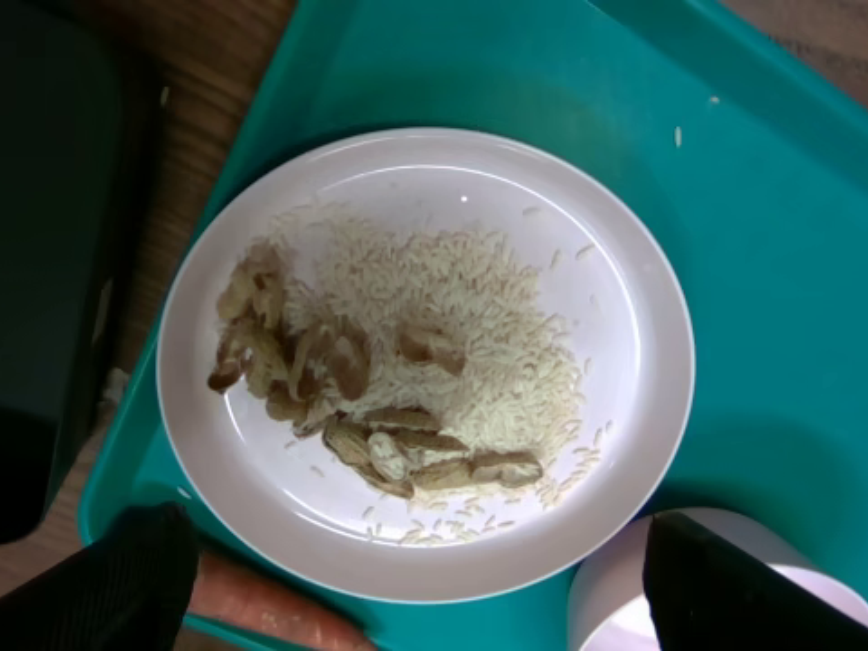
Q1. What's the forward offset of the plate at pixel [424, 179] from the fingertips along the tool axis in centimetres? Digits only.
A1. 12.2

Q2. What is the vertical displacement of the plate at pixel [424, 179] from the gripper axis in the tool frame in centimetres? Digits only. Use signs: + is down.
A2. -3.1

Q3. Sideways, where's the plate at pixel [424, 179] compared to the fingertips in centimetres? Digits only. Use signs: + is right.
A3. +0.1

